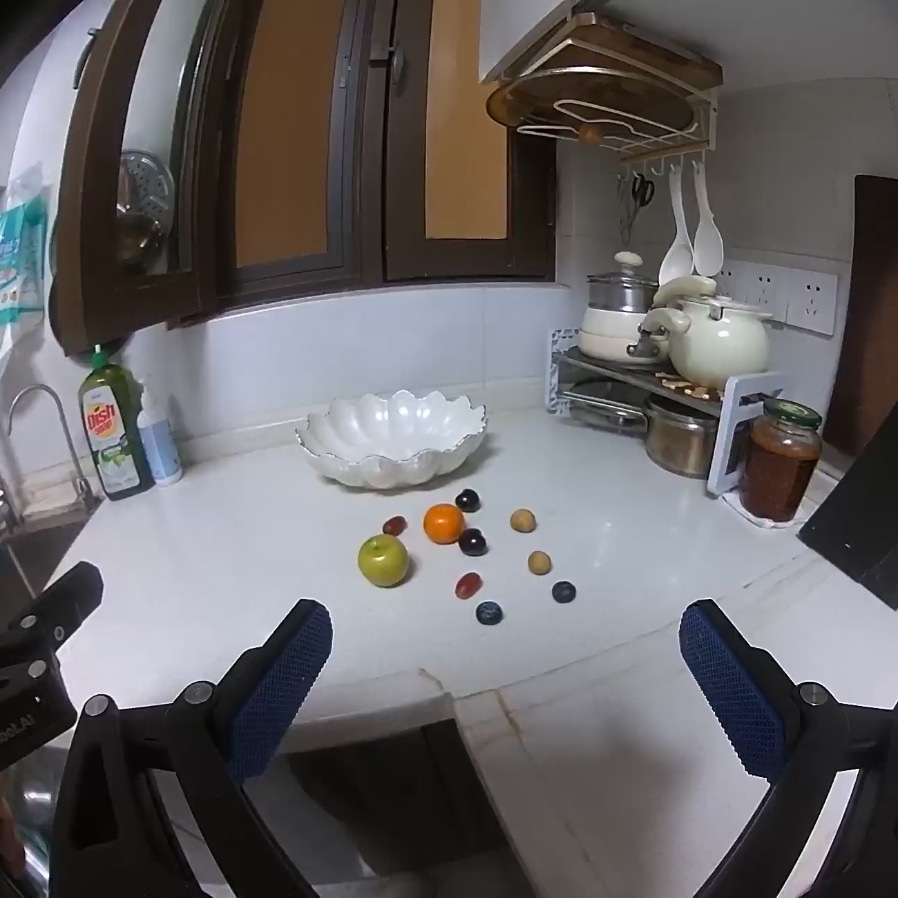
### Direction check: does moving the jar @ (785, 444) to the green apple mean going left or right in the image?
Left.

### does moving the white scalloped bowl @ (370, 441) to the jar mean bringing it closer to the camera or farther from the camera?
Closer.

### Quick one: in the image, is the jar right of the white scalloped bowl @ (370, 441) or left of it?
Right.

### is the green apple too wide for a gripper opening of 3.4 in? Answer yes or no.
No.

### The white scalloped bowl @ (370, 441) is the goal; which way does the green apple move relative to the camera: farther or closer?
Farther.

